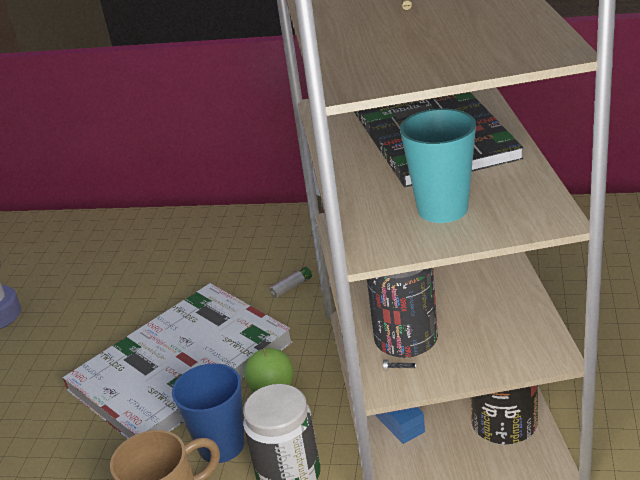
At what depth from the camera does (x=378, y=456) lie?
105.3 cm

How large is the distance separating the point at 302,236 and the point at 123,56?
0.422m

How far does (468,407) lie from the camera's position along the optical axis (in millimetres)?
1099

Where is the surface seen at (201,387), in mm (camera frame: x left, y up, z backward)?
(138, -172, -1095)

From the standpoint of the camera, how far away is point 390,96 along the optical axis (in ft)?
2.351

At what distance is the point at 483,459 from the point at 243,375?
0.332 m

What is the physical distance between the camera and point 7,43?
254.8 cm

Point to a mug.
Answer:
(160,457)

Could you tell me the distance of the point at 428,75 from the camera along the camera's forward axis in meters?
0.739

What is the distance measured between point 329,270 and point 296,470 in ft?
0.752

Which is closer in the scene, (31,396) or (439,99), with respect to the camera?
(439,99)

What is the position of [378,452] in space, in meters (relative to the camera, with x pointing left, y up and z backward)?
(-0.066, -0.239, -1.058)

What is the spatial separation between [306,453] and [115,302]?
48.6 centimetres

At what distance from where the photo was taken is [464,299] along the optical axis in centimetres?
101.1

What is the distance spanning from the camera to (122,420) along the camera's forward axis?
3.701 ft

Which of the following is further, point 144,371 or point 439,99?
point 144,371

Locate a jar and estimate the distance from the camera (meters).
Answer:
(404, 312), 0.905 meters

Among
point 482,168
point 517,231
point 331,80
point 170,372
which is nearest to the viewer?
point 331,80

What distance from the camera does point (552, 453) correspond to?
102.5 cm
